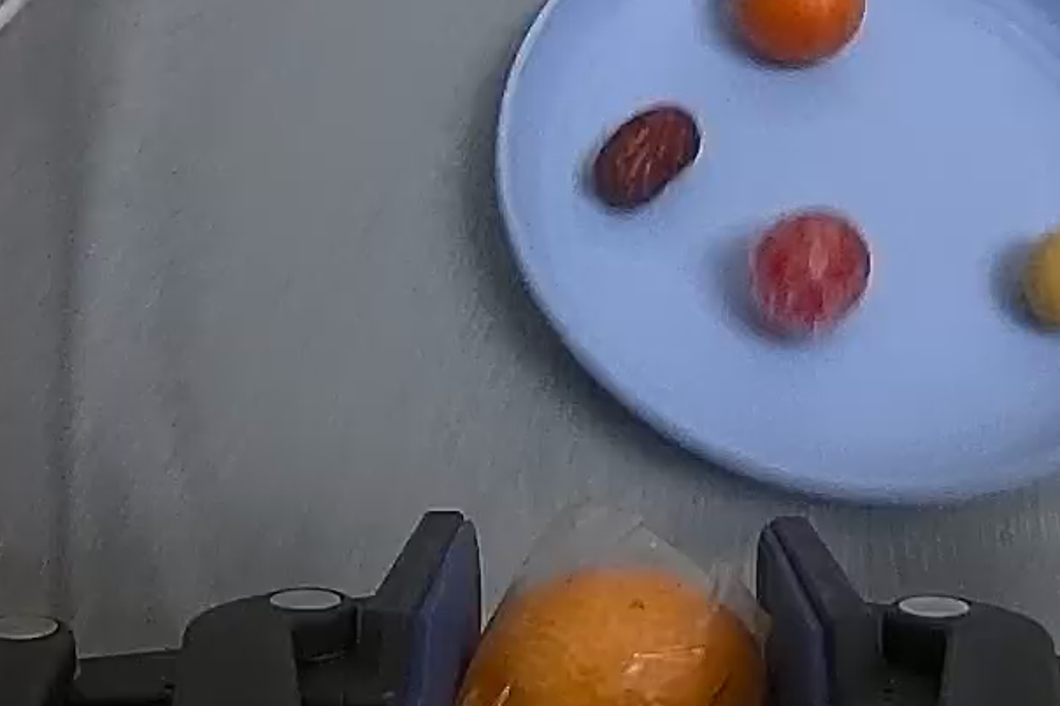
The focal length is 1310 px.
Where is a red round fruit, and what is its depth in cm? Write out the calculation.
Pixel: (815, 257)
Opposite edges: (752, 291), (867, 253)
Size in pixels = sqrt((867 - 752)^2 + (291 - 253)^2) = 121 px
Physical size: about 3.1 cm
Depth = focal length * physical size / size in pixels = 1310 * 3.1 / 121 = 33.6 cm
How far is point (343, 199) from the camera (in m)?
0.364
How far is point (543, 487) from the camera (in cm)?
32.1
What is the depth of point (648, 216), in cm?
35.7
